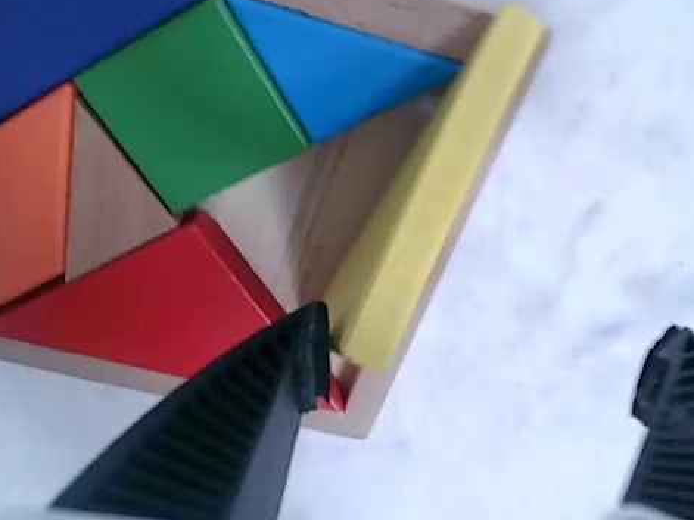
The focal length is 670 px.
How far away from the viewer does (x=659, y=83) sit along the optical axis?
0.144 m

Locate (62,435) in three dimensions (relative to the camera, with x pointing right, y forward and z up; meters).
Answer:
(-0.090, 0.214, -0.055)

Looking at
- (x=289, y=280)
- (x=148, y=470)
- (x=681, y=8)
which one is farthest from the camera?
(x=289, y=280)

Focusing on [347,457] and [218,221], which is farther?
[347,457]

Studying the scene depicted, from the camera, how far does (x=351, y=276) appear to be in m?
0.154

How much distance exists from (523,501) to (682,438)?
139 millimetres

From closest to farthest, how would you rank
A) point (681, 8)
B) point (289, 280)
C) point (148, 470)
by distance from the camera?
point (148, 470) < point (681, 8) < point (289, 280)

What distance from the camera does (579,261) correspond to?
16.9cm

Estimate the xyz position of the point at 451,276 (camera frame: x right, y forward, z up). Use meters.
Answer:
(0.027, 0.174, -0.004)

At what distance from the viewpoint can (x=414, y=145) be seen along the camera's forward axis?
152 millimetres

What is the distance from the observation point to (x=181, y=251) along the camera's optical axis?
164mm

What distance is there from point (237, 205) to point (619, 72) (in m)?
0.092

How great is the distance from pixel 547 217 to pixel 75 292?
0.121m

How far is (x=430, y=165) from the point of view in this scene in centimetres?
13.3

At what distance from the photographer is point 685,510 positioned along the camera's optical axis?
8.5 centimetres

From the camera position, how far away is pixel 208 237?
0.163 meters

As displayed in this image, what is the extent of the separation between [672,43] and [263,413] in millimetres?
112

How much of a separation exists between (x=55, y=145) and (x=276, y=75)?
5.4cm

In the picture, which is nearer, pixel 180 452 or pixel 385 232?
pixel 180 452

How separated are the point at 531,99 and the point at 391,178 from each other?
0.118 ft

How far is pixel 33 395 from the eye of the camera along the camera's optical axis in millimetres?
205

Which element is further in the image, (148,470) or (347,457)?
(347,457)

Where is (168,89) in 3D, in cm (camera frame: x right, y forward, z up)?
(-3.9, 14.3, 3.7)
